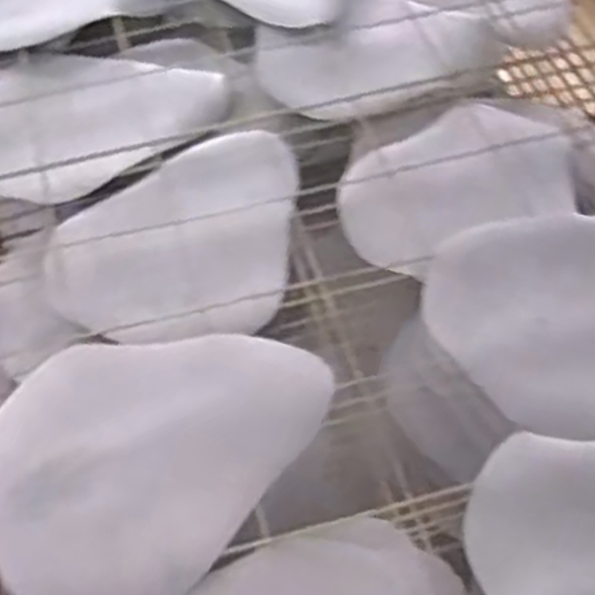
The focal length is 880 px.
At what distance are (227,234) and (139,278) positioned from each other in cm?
8.8

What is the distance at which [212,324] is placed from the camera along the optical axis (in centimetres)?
68.6

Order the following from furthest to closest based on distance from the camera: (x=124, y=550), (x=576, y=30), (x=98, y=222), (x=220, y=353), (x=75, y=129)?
1. (x=576, y=30)
2. (x=75, y=129)
3. (x=98, y=222)
4. (x=220, y=353)
5. (x=124, y=550)

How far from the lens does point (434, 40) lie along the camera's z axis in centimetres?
93.2

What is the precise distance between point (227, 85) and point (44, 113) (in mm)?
187

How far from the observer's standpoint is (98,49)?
3.048 feet

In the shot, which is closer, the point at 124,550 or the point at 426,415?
the point at 124,550

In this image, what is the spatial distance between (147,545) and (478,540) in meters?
0.218

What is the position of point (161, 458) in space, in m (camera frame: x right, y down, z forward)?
(-0.095, 0.113, 0.617)

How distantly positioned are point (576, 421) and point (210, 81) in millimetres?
501

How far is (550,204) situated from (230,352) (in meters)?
0.325

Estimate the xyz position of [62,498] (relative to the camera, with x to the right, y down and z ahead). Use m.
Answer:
(-0.161, 0.138, 0.606)

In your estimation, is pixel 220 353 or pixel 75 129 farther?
pixel 75 129

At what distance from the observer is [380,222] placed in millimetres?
777

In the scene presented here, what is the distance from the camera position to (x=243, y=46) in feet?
3.176

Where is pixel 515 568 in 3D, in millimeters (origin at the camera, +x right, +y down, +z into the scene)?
(140, 175, 576)

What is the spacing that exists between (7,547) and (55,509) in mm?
38

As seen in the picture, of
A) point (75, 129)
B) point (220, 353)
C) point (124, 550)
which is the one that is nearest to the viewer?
point (124, 550)

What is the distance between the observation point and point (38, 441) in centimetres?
62.7

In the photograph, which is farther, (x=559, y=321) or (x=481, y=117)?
(x=481, y=117)

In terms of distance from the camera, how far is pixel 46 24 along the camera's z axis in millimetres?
973

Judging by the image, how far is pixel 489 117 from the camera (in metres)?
0.876

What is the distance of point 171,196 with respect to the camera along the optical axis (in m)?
0.795
